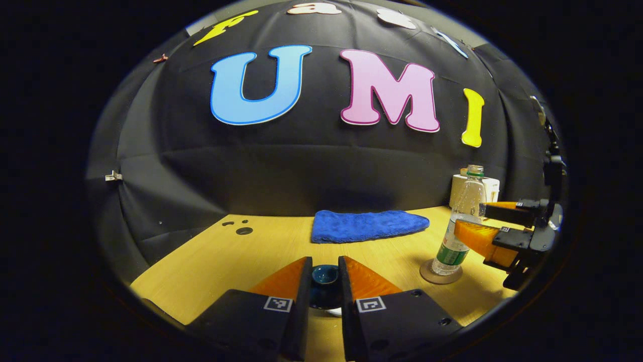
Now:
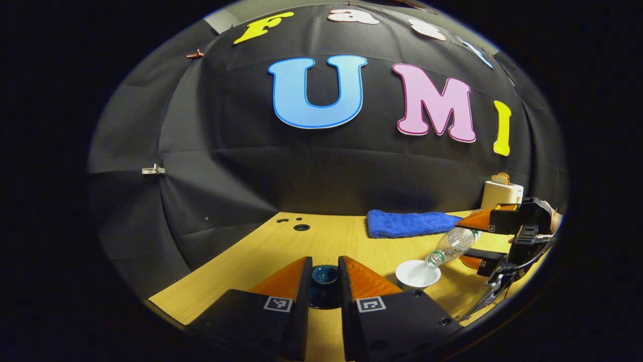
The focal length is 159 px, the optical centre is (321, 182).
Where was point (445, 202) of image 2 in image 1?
[406, 200]
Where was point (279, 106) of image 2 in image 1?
[215, 104]
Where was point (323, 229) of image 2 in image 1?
[265, 232]
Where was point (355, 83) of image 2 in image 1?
[294, 72]
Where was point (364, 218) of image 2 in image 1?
[312, 219]
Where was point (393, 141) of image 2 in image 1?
[338, 133]
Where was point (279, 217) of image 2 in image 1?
[225, 220]
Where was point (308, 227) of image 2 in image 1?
[251, 230]
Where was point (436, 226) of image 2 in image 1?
[392, 228]
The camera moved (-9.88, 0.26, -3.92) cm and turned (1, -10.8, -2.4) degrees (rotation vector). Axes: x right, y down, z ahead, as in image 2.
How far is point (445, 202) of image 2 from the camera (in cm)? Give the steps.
Match in image 1: (406, 200)
Lens distortion: too large to triangulate
Depth by eye ~ 48.5 cm
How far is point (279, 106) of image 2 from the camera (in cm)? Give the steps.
Match in image 1: (215, 104)
Lens distortion: too large to triangulate
Depth by eye ~ 43.7 cm
